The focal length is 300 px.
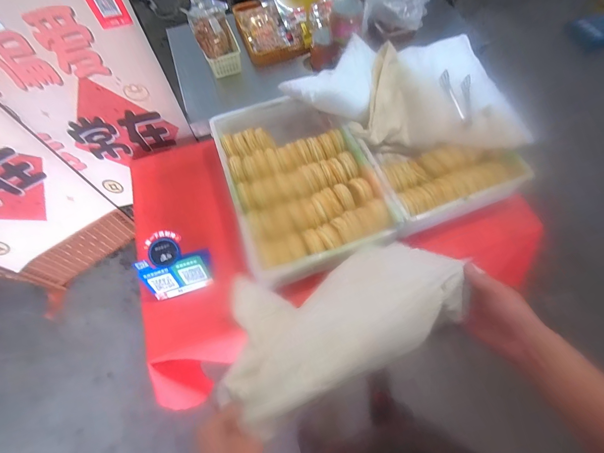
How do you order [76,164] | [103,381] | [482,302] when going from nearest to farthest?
[482,302] → [76,164] → [103,381]

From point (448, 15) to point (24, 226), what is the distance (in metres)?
2.28

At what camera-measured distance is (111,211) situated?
4.752 ft

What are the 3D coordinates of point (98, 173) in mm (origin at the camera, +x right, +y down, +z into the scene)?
(-855, -222, 1244)

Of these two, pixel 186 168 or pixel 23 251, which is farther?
pixel 23 251

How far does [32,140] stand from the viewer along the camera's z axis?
3.380 ft

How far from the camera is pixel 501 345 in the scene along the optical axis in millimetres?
427

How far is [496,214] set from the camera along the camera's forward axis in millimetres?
957

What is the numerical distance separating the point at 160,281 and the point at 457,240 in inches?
38.17

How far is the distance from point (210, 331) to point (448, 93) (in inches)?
41.11

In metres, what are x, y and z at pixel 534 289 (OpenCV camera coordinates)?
(1.195, 0.323, 1.523)

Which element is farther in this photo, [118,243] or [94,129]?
[118,243]

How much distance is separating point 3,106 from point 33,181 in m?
0.33

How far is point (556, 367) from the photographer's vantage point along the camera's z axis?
1.256ft

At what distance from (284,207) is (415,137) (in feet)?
1.75

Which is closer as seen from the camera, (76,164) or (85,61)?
(85,61)

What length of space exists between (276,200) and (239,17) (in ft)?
2.86

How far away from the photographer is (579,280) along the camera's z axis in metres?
1.39

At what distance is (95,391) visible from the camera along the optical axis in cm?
152.6

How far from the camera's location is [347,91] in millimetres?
927

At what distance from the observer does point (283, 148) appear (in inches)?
36.97

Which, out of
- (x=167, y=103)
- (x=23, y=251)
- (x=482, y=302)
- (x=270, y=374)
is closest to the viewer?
(x=270, y=374)

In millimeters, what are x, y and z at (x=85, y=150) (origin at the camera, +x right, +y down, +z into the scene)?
(-819, -288, 1121)
